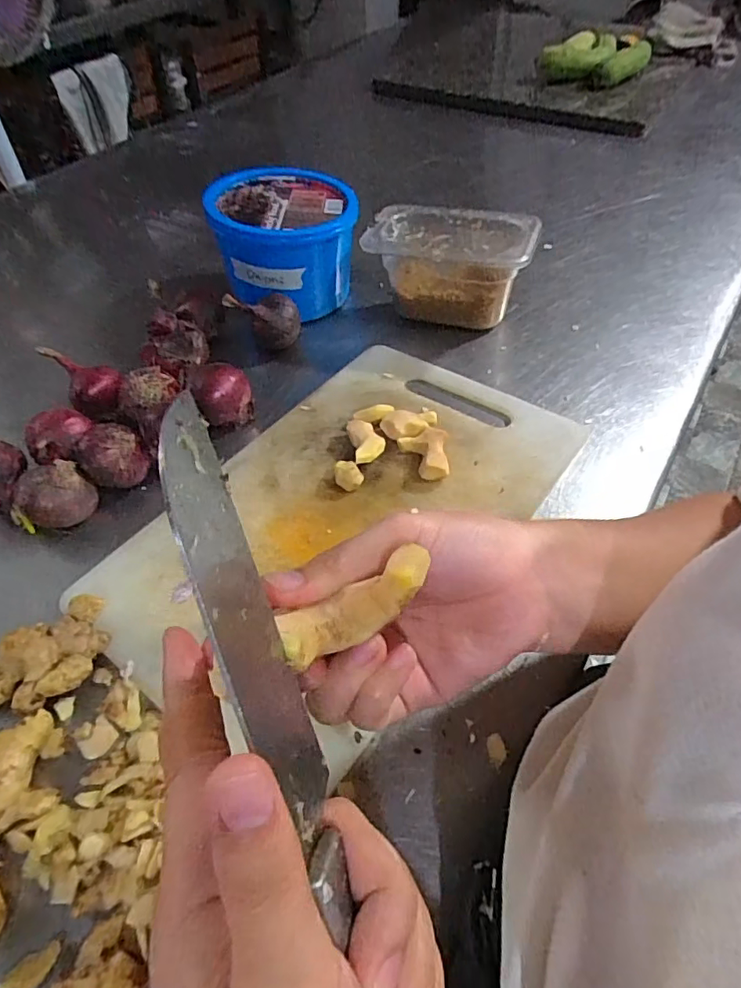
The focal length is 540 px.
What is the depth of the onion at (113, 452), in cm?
46.5
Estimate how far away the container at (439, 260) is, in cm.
60.4
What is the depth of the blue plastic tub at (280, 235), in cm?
64.3
